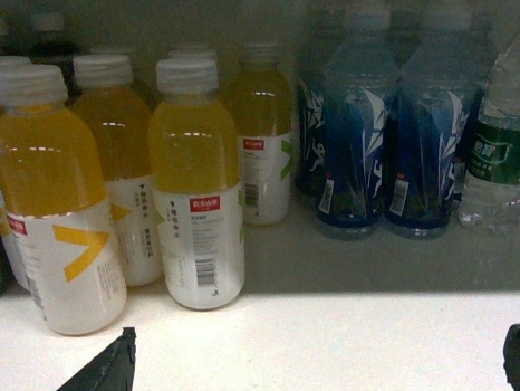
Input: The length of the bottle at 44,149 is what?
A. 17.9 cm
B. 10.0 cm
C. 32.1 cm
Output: A.
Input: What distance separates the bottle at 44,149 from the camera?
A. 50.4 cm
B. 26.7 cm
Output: B.
